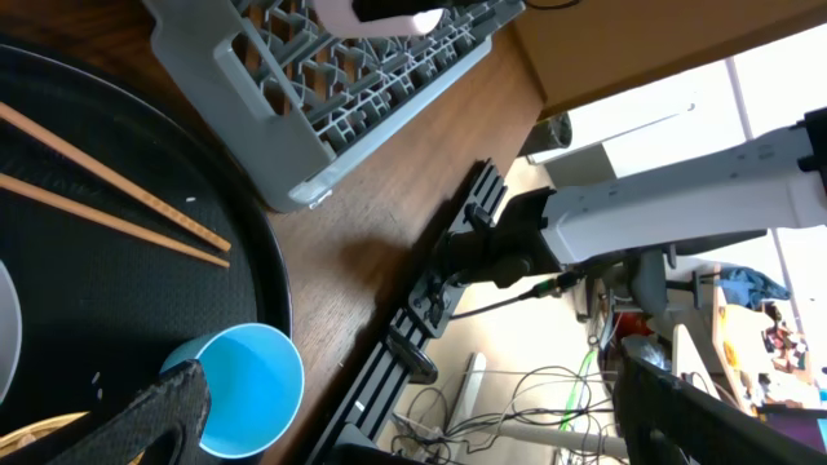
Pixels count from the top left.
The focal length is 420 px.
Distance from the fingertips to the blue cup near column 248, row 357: 24cm.
